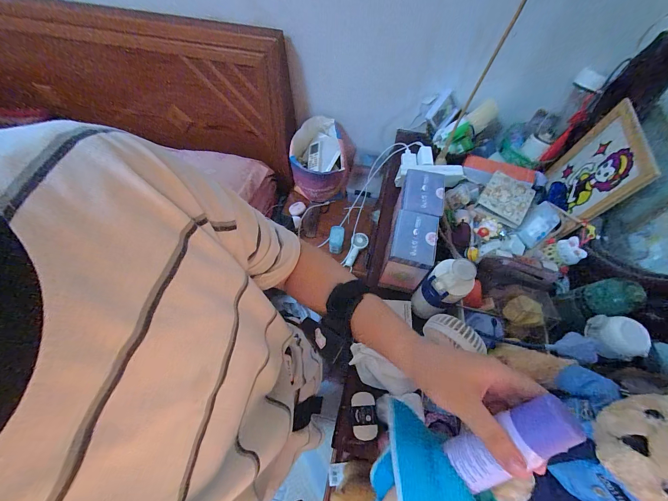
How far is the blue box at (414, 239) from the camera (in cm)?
55.1
